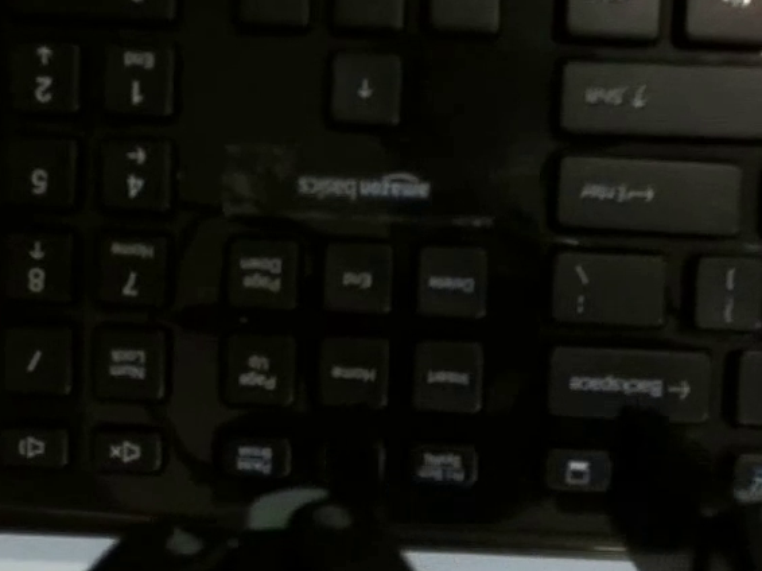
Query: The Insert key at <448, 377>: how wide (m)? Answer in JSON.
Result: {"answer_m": 0.014}
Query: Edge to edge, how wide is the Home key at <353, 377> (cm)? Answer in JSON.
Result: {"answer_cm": 1.4}
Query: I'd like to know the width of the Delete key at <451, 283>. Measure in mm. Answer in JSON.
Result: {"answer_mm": 13}
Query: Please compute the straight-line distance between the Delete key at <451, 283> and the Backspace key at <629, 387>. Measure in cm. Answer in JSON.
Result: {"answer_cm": 4.1}
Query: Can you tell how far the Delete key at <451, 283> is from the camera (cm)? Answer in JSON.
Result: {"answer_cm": 19.9}
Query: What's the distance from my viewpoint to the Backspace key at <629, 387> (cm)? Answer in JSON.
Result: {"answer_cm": 19.9}
